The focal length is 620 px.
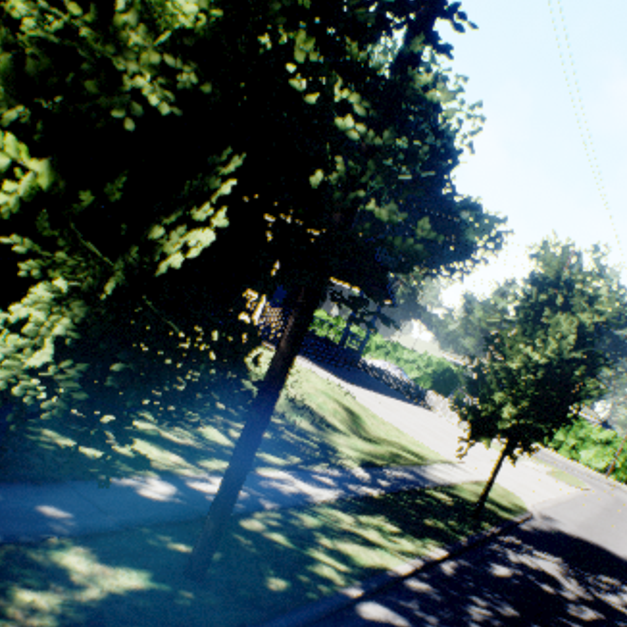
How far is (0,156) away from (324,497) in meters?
9.03

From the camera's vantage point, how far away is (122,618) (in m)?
5.06

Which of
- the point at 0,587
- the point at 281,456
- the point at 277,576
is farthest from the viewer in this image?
the point at 281,456

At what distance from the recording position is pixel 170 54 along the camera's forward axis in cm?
296

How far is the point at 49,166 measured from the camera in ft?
9.62

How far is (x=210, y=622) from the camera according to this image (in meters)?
5.48

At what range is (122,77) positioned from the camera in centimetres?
305

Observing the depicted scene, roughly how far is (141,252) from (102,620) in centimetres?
349

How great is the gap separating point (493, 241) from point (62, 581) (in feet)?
246

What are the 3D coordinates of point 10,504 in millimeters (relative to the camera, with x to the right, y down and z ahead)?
(-3091, 1999, 6320)

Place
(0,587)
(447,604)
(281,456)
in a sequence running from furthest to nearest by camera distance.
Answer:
(281,456)
(447,604)
(0,587)

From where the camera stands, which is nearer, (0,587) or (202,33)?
(202,33)

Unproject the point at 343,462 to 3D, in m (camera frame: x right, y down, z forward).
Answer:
(0.74, 3.67, 14.51)

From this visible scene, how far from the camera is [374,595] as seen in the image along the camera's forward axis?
7709mm

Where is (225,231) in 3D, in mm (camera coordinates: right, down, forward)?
(-463, -416, 3473)

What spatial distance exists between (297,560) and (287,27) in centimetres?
649

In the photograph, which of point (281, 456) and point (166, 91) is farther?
point (281, 456)

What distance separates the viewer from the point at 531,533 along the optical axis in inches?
593

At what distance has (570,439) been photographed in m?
45.8

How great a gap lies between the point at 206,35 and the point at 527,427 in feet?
39.2

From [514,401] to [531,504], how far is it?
787 centimetres

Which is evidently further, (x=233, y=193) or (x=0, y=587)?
(x=0, y=587)

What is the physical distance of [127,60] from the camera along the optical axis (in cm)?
285
